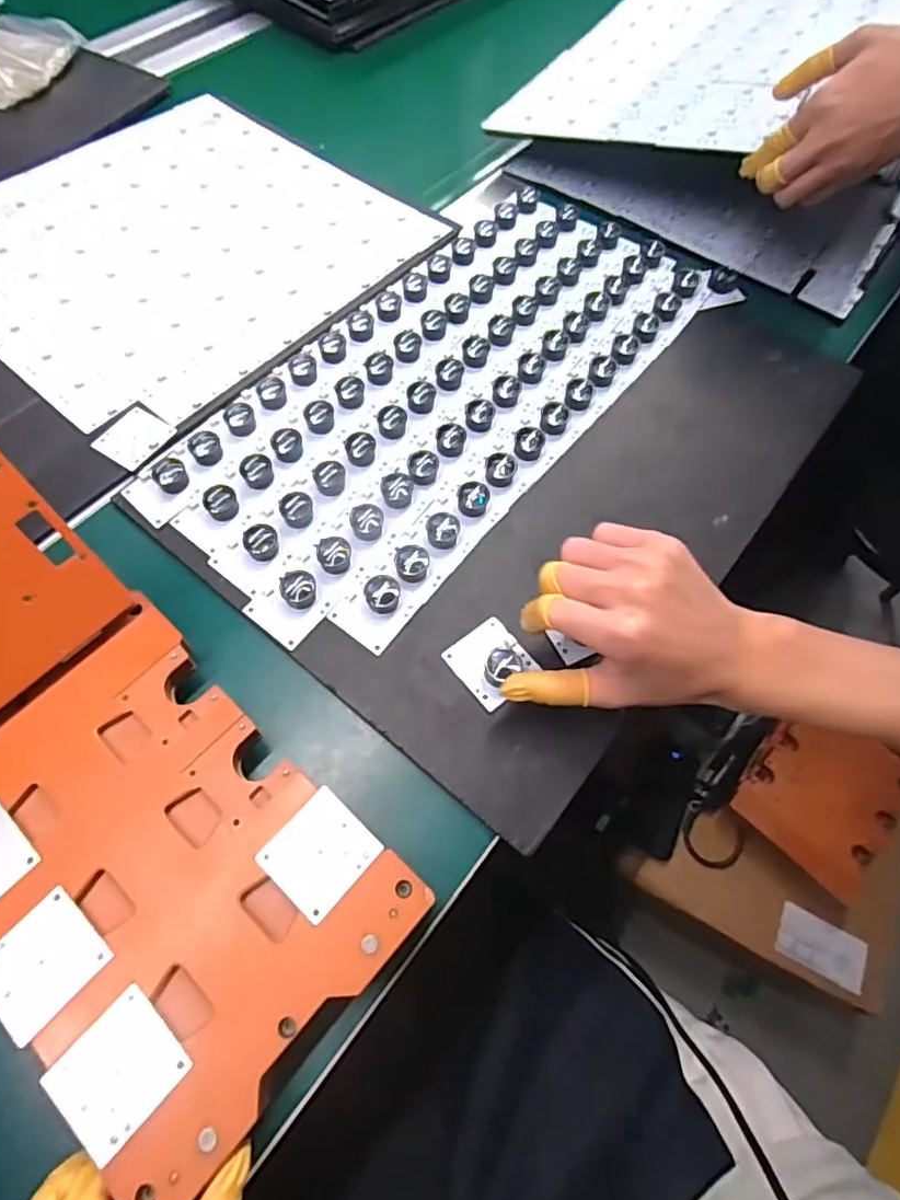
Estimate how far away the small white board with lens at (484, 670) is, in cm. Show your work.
Edges: (450, 645), (503, 704)
Actual size ≈ 4.9 cm
Size in the image = √((503 - 450)² + (704 - 645)²) = 79 px
Focal length ≈ 630 px
Depth = focal length × actual size / size in the image = 630 × 4.9 / 79 = 39.1 cm
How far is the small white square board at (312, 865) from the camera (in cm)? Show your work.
Edges: (354, 815), (281, 891)
Actual size ≈ 5.3 cm
Size in the image = √((354 - 281)² + (891 - 815)²) = 105 px
Depth = focal length × actual size / size in the image = 630 × 5.3 / 105 = 31.8 cm
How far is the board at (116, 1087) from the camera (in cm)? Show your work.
Edges: (166, 1024), (69, 1127)
Actual size ≈ 6.2 cm
Size in the image = √((166 - 69)² + (1127 - 1024)²) = 141 px
Depth = focal length × actual size / size in the image = 630 × 6.2 / 141 = 27.7 cm
